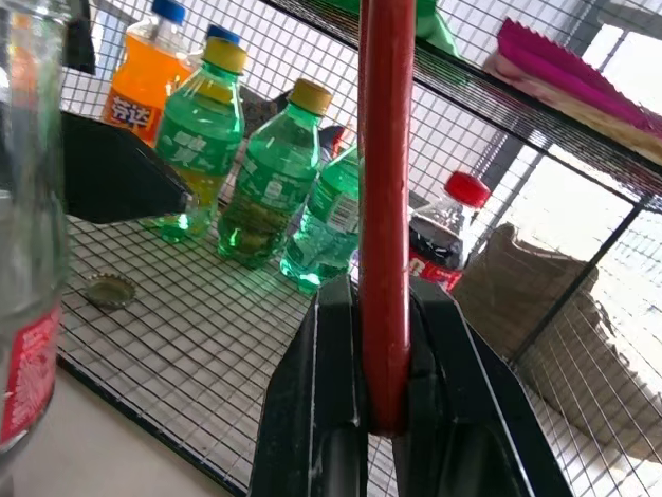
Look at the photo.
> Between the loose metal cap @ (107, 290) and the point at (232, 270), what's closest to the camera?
loose metal cap @ (107, 290)
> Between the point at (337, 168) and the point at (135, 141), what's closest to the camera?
point at (135, 141)
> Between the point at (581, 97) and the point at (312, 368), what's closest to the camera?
point at (312, 368)
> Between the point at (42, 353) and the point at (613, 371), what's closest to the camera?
point at (42, 353)
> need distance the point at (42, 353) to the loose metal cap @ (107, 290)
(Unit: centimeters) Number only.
16.6
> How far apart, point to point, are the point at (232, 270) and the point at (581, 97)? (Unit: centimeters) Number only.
26.7
